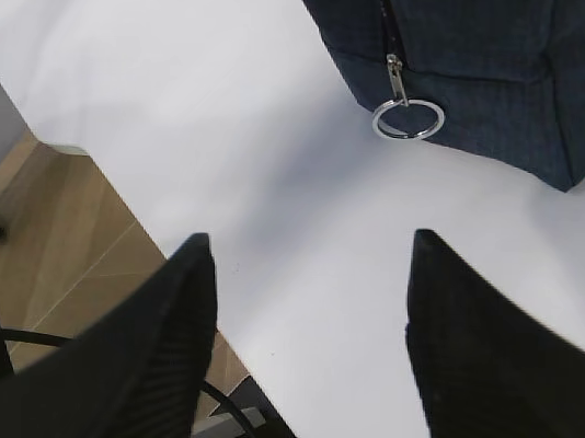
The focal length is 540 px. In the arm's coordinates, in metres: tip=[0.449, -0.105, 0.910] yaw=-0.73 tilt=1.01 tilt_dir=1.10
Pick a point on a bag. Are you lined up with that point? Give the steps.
Bag: pixel (496, 35)
Spot straight below the gripper: (424, 365)
Error right in the image ≈ 0.053 m
Error up in the image ≈ 0.078 m
Image right, in the arm's axes = (cos(yaw), sin(yaw)) = (cos(-0.73), sin(-0.73)) = (0.745, -0.667)
Image up, in the arm's axes = (-sin(yaw), cos(yaw)) = (0.667, 0.745)
Move = error right × image right + error up × image up = 0.053 × (0.745, -0.667) + 0.078 × (0.667, 0.745) = (0.092, 0.023) m
Goal = tip + move = (0.449, -0.105) + (0.092, 0.023) = (0.541, -0.082) m
Distance to move = √(0.092² + 0.023²) = 0.095 m
Lined up (within 0.02 m)? 0.095 ≥ 0.02, so no
